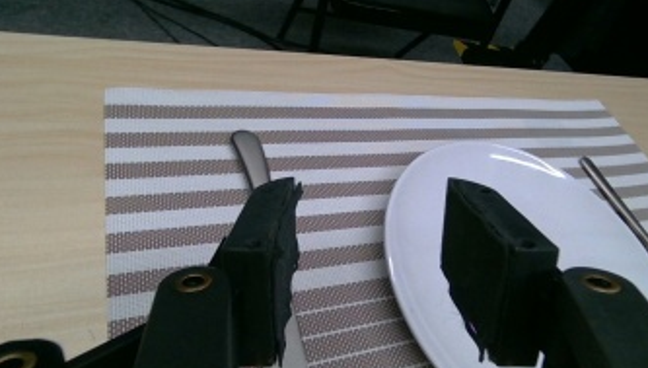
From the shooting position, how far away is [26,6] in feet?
3.966

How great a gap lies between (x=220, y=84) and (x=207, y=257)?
0.134 metres

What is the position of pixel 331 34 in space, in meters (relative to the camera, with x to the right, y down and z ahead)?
(0.028, -0.525, 1.492)

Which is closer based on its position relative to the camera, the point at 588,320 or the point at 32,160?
the point at 588,320

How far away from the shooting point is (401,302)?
214 mm

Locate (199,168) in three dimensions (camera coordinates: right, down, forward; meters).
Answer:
(-0.074, -0.009, 0.253)

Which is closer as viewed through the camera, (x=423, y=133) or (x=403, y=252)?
(x=403, y=252)

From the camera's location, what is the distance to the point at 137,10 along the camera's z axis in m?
1.320

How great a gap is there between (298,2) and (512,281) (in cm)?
120.6

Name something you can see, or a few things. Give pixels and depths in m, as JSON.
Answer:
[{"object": "knife", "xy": [255, 158], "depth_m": 0.265}, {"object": "plate", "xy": [555, 220], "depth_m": 0.297}]

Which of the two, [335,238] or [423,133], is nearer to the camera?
[335,238]

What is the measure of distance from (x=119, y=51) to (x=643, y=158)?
0.454 m

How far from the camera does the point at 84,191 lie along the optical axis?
0.741ft

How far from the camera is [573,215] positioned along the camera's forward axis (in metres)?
0.301

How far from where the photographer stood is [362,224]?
0.259 m

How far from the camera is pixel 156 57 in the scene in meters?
0.300

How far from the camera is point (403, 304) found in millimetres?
213

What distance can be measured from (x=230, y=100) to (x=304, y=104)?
5.3cm
